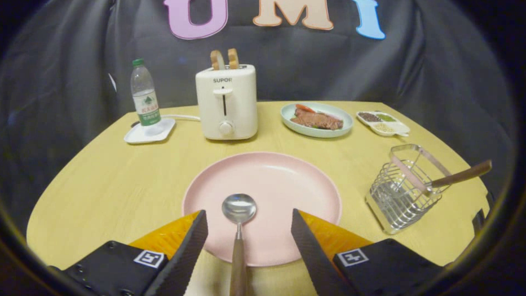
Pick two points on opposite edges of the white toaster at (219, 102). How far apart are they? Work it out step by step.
Physical size: about 12.4 cm
Edges: (198, 103), (256, 101)
Size in pixels = sqrt((256 - 198)^2 + (103 - 101)^2) = 58 px
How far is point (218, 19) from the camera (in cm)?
55.4
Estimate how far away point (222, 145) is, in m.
0.406
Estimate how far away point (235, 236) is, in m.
0.173
